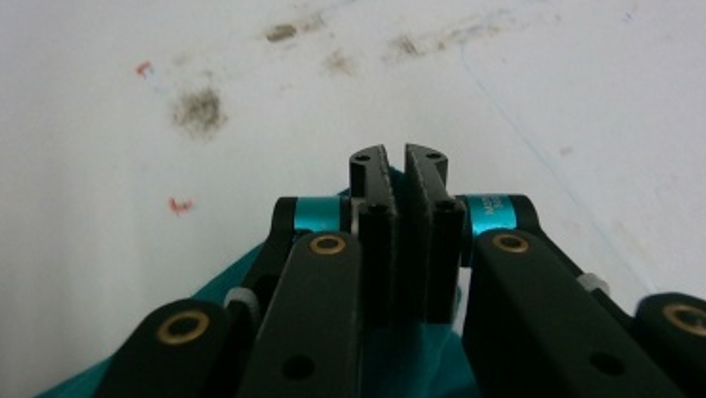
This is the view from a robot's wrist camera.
1. At which pixel can you see a teal fabric, and how far away, in inches? Write not visible for anything that's not in the picture.
(407, 355), 4.1 inches
2. Which sits closer to the camera, pixel (314, 306) or pixel (574, 52), in this frame?
pixel (314, 306)
